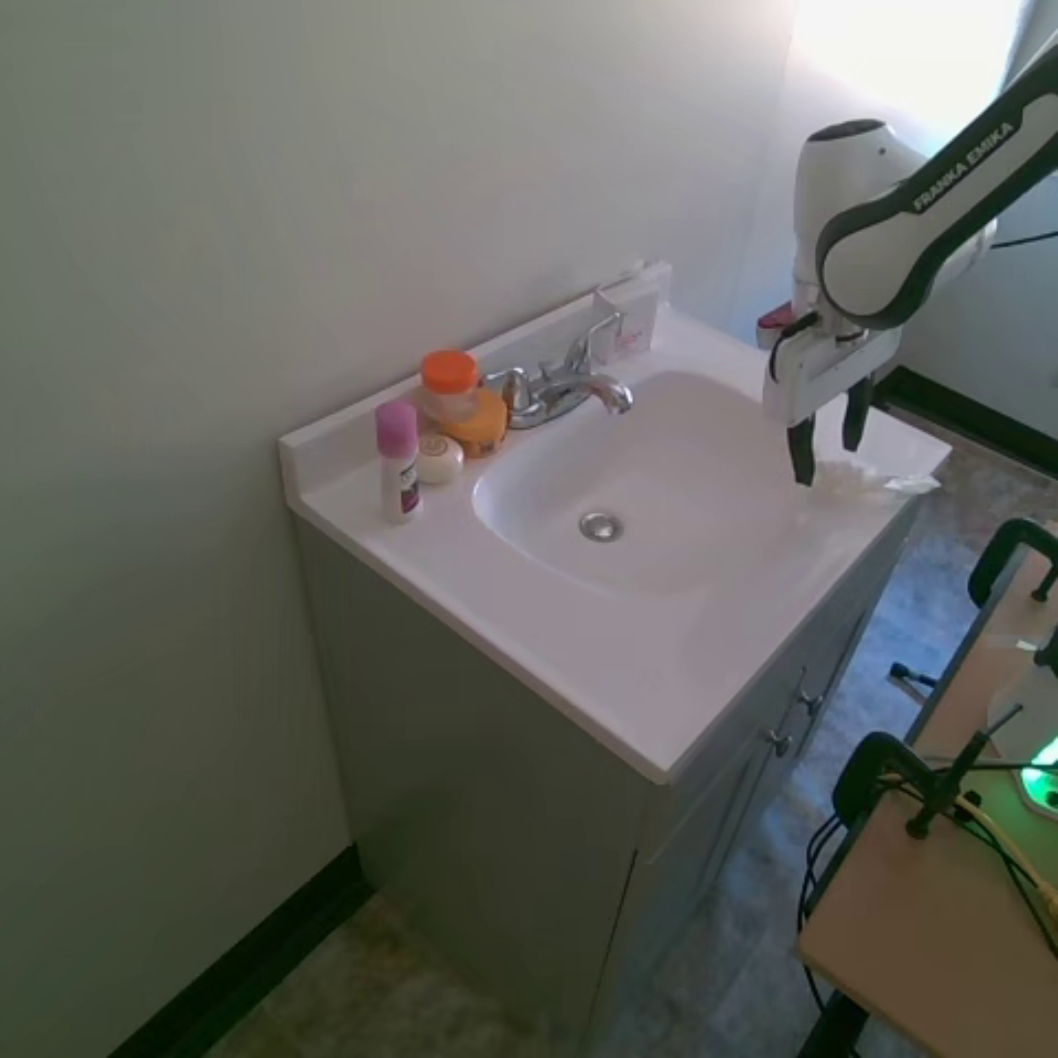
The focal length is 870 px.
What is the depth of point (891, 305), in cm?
68.4
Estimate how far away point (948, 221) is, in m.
0.633
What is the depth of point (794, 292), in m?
0.843
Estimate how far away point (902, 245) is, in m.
0.656
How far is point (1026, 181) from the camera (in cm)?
59.6
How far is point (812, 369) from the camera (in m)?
0.842
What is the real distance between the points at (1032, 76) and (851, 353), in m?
0.336
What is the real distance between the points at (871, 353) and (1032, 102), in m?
0.351
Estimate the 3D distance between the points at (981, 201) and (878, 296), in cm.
10.0
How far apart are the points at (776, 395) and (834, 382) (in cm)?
7.7
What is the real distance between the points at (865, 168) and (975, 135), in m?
0.153
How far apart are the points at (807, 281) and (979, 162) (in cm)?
22.7
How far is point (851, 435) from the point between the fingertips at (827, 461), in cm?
4.4
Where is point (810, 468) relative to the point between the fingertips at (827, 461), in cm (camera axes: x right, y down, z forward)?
-2.9, 1.1, -4.7
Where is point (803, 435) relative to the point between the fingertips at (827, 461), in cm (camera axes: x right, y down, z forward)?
-4.1, -2.2, -7.4
